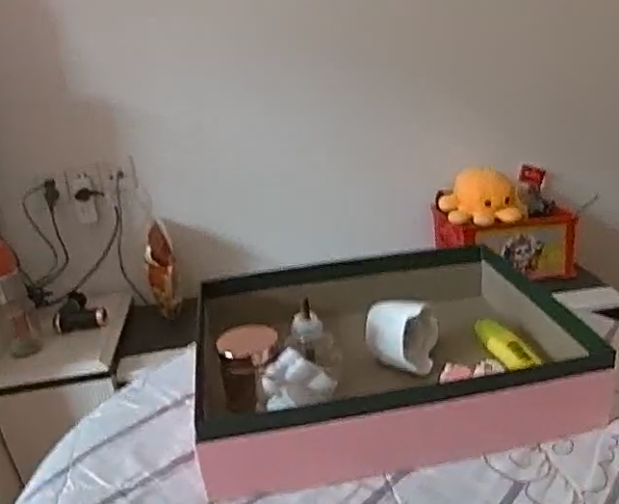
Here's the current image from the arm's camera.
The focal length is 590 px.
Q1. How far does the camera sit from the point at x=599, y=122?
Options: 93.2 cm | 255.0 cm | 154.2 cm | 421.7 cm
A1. 154.2 cm

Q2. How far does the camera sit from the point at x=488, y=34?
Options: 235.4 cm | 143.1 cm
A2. 143.1 cm

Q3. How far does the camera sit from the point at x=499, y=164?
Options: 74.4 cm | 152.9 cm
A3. 152.9 cm

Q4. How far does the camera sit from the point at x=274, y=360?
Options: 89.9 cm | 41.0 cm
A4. 41.0 cm

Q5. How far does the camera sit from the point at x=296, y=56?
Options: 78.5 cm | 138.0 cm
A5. 138.0 cm

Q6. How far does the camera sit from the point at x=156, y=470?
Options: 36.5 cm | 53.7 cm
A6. 36.5 cm

